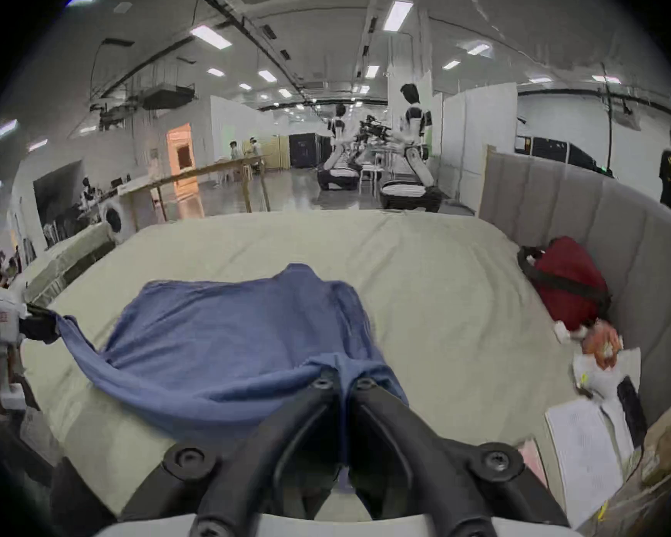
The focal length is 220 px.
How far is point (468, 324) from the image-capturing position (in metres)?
0.349

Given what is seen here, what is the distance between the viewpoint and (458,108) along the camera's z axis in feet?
7.634

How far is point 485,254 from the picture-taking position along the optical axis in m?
0.577

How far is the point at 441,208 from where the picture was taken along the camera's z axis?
2.628 metres

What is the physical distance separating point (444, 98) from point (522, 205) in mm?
3596

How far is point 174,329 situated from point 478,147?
3266 mm

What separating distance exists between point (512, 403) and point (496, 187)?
2.905 feet

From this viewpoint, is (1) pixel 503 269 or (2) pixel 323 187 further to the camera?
(2) pixel 323 187

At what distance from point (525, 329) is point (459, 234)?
0.476 m

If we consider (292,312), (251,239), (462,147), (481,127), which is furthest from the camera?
(462,147)

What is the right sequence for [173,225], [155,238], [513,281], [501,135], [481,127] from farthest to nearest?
[481,127]
[501,135]
[173,225]
[155,238]
[513,281]

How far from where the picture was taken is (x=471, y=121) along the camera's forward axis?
84.17 inches

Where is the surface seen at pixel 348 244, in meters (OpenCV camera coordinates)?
(0.039, -0.074, 0.658)

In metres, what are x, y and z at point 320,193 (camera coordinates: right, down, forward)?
(-0.270, -1.306, 3.653)

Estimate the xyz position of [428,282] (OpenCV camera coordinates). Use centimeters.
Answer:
(21.2, 3.2, 46.7)

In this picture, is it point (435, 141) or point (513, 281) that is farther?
point (435, 141)

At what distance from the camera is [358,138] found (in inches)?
127.02

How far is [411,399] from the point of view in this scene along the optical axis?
0.244m

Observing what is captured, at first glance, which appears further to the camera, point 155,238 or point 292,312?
point 155,238

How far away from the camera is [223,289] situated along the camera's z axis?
0.453 meters

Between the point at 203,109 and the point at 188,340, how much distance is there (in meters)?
7.663

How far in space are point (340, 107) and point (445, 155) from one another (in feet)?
6.262

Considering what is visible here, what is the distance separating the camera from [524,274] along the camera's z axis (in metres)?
0.469
